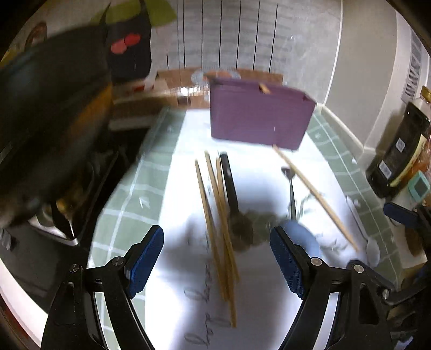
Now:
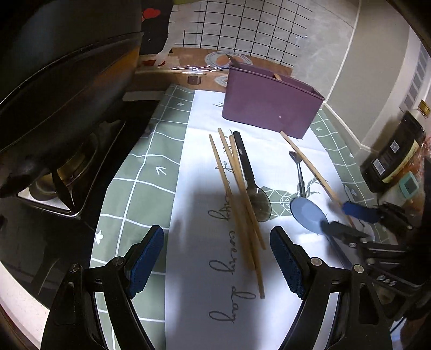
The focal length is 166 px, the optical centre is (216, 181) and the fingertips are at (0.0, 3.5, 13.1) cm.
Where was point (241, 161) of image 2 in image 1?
[225, 185]
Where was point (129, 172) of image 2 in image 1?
[116, 205]
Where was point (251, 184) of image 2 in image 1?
[234, 210]
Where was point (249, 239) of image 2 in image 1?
[224, 270]
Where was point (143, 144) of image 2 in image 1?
[131, 175]
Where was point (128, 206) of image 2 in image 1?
[114, 237]
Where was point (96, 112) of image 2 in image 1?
[76, 157]
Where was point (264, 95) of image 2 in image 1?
[249, 110]
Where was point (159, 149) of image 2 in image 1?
[144, 180]
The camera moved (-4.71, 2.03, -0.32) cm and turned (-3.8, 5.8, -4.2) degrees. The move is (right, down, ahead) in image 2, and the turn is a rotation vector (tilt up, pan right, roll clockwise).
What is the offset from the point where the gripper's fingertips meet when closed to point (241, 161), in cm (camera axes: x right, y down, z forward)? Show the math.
In image 1: (225, 185)
Lens distortion: small
Corrected for the turn = (225, 185) rotated by (3.8, -5.8, 4.2) degrees = (208, 174)
Parallax in x = 208 - 241 = -33 px
Pixels from centre = 208 - 216 = -8 px
Depth = (focal length · move right - pixels from centre · move ahead) / parallax = (166 · (-4.71) - (-8) · (-0.32)) / (-33) = (-781.86 - 2.56) / (-33) = -784.42 / (-33) = 23.8 cm
Right of the camera = (x - centre x) · depth / focal length = (241 - 216) · 23.8 / 166 = 3.6 cm
Down from the camera = (y - centre y) · depth / focal length = (161 - 181) · 23.8 / 166 = -2.9 cm
From the fingertips = (right, down, depth) - fingertips = (3.6, -2.9, 23.8) - (0.0, 3.5, 13.1) = (3.6, -6.4, 10.7) cm
Between the fingers? no
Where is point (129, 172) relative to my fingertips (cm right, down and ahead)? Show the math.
In image 1: (116, 205)
Lens distortion: too large to triangulate
Depth ≈ 18.0 cm
Right of the camera ≈ -10.4 cm
Down from the camera ≈ -1.2 cm
From the fingertips = (right, down, depth) - fingertips = (-10.4, -1.2, 18.0) - (0.0, 3.5, 13.1) = (-10.4, -4.7, 4.9) cm
Between the fingers? no
